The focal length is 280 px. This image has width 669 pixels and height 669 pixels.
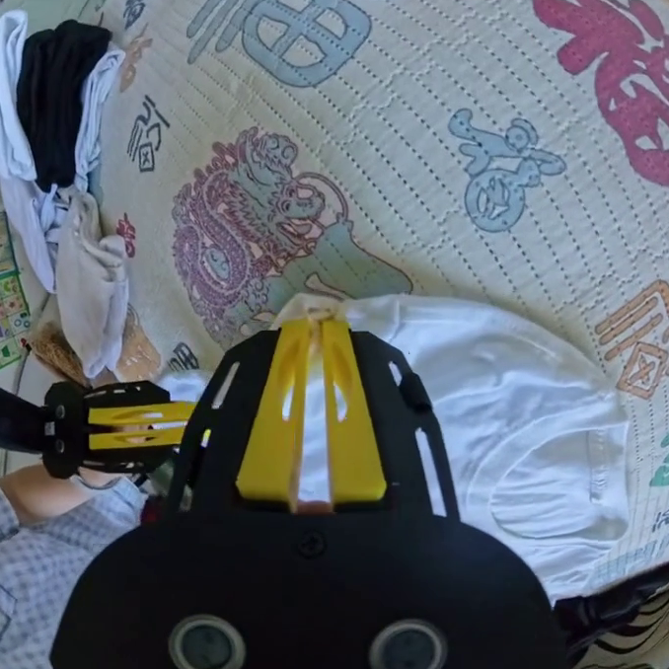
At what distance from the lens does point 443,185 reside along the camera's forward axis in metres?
0.121

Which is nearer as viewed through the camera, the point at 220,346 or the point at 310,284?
the point at 310,284

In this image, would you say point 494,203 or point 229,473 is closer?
point 229,473

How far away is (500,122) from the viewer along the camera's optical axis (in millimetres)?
97

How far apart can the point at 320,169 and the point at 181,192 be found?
125 millimetres

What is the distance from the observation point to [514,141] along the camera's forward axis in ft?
0.323

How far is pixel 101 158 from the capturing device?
0.212 m

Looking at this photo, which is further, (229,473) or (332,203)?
(332,203)

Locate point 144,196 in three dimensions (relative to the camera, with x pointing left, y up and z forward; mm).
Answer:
(177, 130, 205)

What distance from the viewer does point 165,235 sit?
21.1cm

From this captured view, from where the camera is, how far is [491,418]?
0.155 metres

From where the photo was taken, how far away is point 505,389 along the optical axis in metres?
0.144

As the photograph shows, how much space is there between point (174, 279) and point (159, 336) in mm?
86

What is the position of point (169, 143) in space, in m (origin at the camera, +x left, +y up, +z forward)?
(0.133, 0.158, 0.172)

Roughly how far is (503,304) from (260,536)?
144mm

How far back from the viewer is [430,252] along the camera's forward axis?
5.39 inches

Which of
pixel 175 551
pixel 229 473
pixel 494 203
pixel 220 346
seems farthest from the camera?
pixel 220 346

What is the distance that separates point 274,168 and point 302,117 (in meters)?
0.035

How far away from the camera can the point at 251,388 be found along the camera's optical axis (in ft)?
0.277

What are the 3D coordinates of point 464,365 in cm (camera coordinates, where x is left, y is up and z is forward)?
(-7.4, -1.8, 15.0)

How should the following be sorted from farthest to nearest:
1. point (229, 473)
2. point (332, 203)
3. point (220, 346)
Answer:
1. point (220, 346)
2. point (332, 203)
3. point (229, 473)

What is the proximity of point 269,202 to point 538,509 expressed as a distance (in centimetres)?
29.4

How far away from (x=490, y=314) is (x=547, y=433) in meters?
0.088
